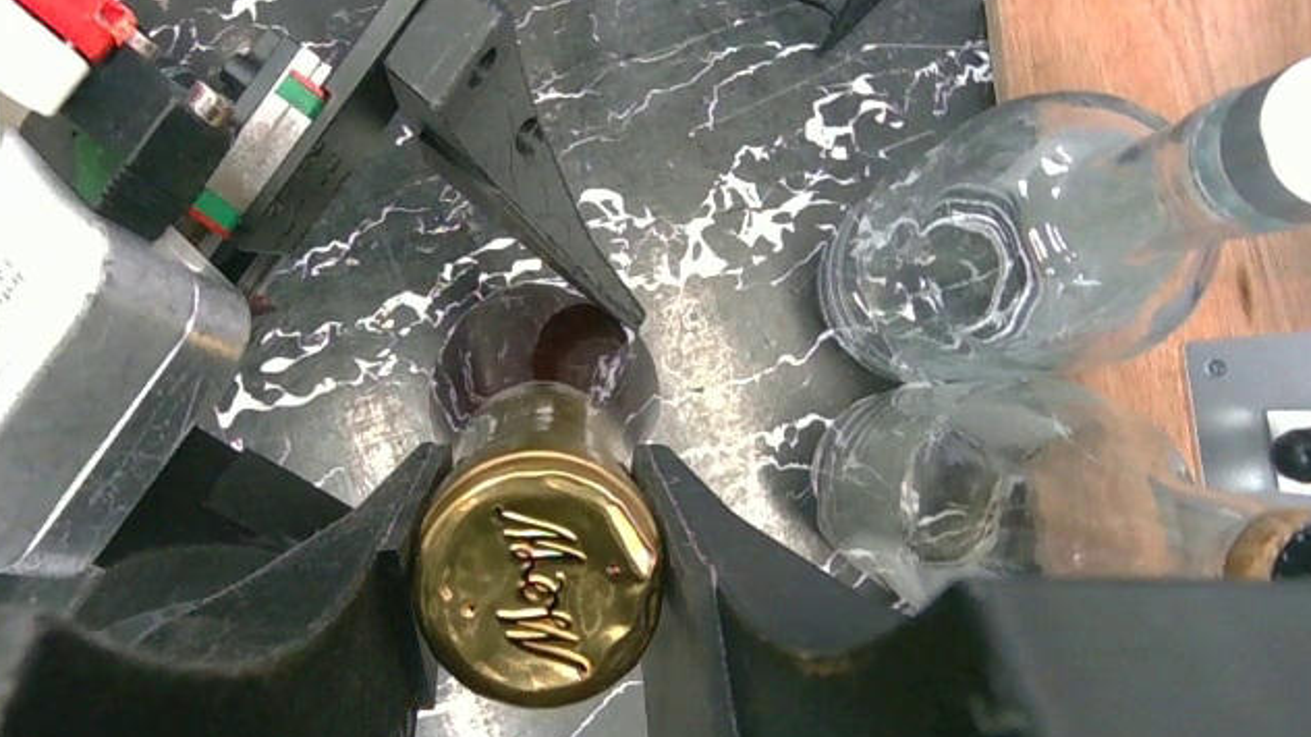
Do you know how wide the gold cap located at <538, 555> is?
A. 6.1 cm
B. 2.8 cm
B
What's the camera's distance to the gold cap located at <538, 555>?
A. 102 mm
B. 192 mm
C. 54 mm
A
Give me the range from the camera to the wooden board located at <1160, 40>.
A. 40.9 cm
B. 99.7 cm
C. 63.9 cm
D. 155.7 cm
A
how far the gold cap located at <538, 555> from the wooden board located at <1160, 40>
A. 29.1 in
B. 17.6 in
B
